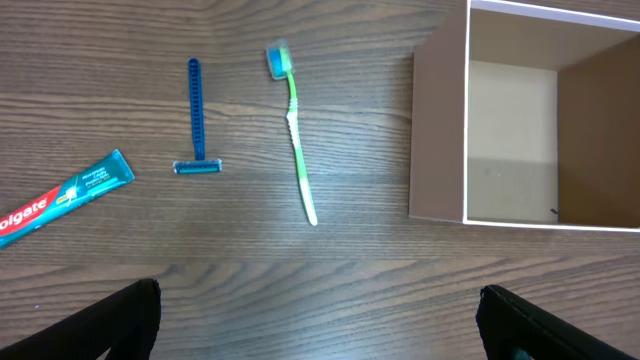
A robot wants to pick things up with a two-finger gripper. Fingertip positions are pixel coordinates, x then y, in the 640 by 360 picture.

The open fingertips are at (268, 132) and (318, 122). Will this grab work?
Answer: Yes

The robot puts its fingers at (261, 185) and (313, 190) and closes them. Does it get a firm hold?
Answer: No

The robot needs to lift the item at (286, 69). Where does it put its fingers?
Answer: [[279, 113], [306, 111]]

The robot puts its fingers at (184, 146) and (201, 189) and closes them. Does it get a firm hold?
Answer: Yes

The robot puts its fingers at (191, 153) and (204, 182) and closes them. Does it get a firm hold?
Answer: Yes

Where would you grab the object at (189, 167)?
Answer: [[200, 152], [201, 185]]

